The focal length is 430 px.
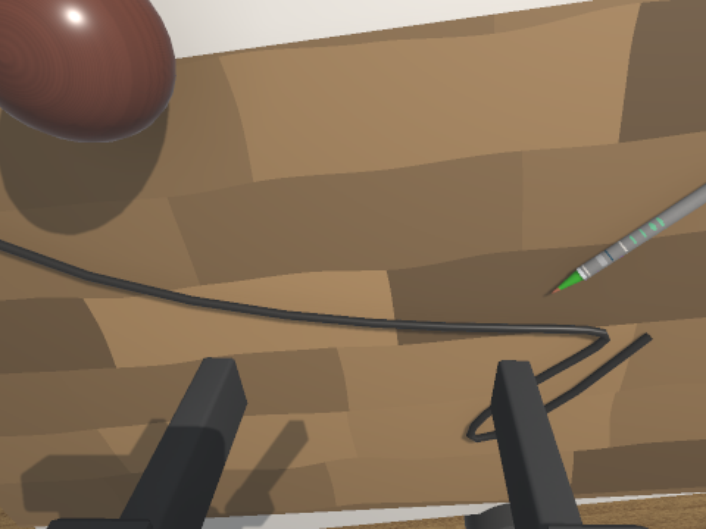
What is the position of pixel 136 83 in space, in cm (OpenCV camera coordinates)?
(-7.6, -6.5, 16.3)

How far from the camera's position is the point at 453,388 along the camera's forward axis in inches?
11.08

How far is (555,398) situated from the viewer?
274 mm

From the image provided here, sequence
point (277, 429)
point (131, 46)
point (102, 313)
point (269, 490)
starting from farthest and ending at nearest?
1. point (269, 490)
2. point (277, 429)
3. point (102, 313)
4. point (131, 46)

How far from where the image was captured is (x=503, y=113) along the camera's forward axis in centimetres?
19.5

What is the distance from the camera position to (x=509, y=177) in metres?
0.209

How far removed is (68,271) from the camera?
26.2 centimetres

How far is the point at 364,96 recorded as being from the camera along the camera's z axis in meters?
0.200

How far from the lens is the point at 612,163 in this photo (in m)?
0.199

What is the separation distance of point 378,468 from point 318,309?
0.495ft

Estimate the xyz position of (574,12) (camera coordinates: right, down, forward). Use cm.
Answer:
(9.4, -10.7, 17.2)

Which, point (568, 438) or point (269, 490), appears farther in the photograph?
point (269, 490)

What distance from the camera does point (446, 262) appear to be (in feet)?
0.775

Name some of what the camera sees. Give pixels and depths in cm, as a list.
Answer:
- pen [680,209]: 19.8 cm
- ball [69,63]: 14.9 cm

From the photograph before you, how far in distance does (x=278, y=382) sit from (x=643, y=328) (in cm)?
23.4

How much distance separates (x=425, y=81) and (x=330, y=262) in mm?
107

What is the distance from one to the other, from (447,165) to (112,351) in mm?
244

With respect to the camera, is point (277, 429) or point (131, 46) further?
point (277, 429)
